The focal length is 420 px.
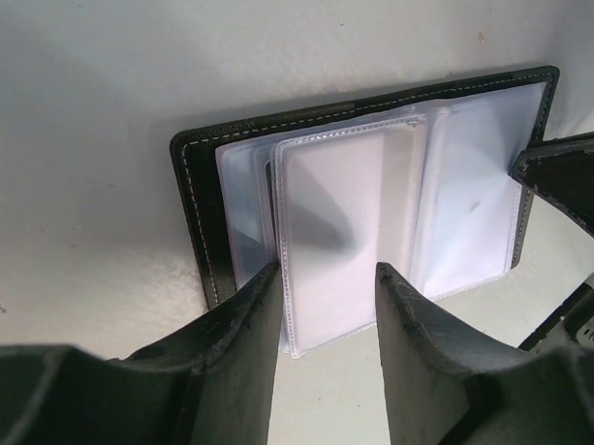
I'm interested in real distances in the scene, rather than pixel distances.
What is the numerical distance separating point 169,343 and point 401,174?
11.1 cm

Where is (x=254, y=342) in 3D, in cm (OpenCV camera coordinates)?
(-0.9, 2.7, 9.3)

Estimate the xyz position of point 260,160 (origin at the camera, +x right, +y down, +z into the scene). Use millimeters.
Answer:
(-11, -20, 134)

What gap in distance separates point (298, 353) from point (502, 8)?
16.2cm

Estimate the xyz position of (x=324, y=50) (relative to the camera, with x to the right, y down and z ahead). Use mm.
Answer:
(9, -52, 126)

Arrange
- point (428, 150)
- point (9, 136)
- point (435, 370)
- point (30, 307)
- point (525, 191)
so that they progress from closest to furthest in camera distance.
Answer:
point (435, 370)
point (9, 136)
point (30, 307)
point (428, 150)
point (525, 191)

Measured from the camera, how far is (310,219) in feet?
0.505

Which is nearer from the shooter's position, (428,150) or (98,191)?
(98,191)

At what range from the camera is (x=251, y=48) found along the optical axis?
0.388ft

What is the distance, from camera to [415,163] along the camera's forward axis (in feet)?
0.522

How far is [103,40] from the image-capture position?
0.343 feet

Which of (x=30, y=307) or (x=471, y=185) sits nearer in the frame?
(x=30, y=307)

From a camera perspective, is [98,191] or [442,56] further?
[442,56]

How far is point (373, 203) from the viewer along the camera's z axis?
0.532 feet

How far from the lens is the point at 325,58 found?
0.127 metres

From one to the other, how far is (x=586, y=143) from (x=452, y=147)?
0.052 m

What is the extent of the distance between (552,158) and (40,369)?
7.14 inches

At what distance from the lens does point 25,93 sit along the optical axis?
4.11 inches

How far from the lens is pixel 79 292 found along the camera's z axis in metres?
0.136

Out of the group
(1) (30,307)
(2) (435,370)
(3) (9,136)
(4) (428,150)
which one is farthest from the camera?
(4) (428,150)

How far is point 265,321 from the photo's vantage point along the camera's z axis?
108 millimetres

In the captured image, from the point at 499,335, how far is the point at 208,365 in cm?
26.1

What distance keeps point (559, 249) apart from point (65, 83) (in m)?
0.265
